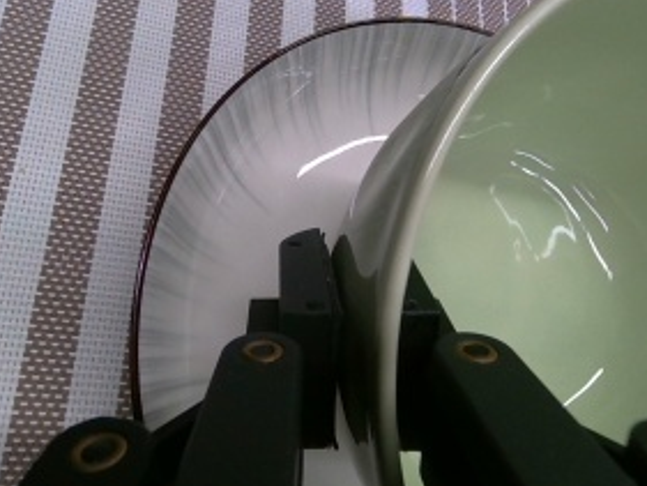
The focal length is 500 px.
Query: So how far is the point at [169, 282] from the white plate at [256, 185]? Report lengths in mm. Reply in plain English.
Result: The real-world distance between the point at [169, 282] and the white plate at [256, 185] is approximately 38 mm.
Query: Which is closer to the camera if you compare the point at [321, 482] and the white plate at [256, 185]? Reply in plain English.
Result: Of the point at [321, 482] and the white plate at [256, 185], the shallower in depth is the point at [321, 482].
Query: How far from the point at [123, 401] is the point at [58, 219]? Report lengths in mm. Reply in plain English.
Result: The real-world distance between the point at [58, 219] and the point at [123, 401] is approximately 49 mm.
Query: Length of the straight line joining the point at [155, 127] and the point at [321, 482]? Report lengths in mm. Reply in plain English.
Result: Measured in 3D, the distance from the point at [155, 127] to the point at [321, 482] is 103 mm.
Query: What distance separates the point at [90, 406] from the camera? Report lengths in mm. Reply in plain English.
Result: From the lens, the point at [90, 406] is about 116 mm away.
Query: please estimate depth for the point at [169, 282]
Report lengths in mm. Reply in plain English.
Result: In this image, the depth of the point at [169, 282] is roughly 107 mm.
